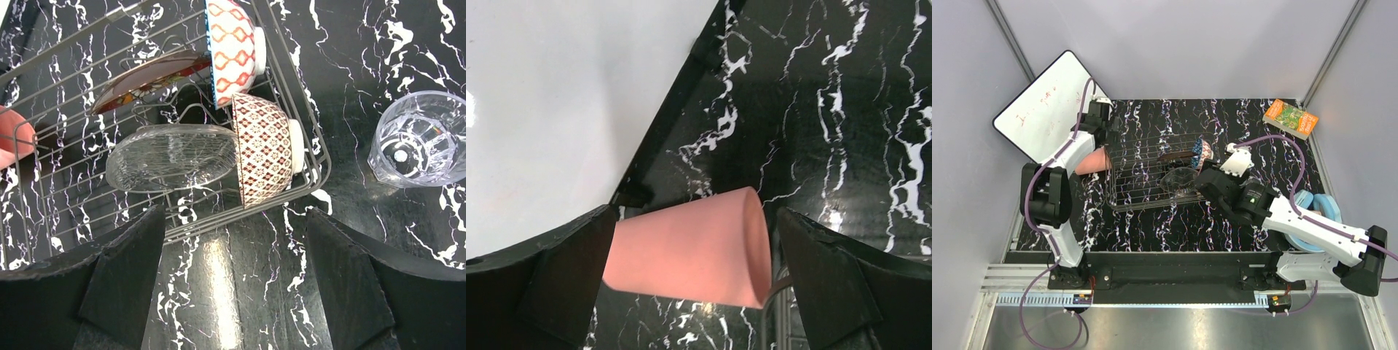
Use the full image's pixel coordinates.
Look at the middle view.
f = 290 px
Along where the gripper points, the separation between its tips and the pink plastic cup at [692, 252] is 0.2 inches.
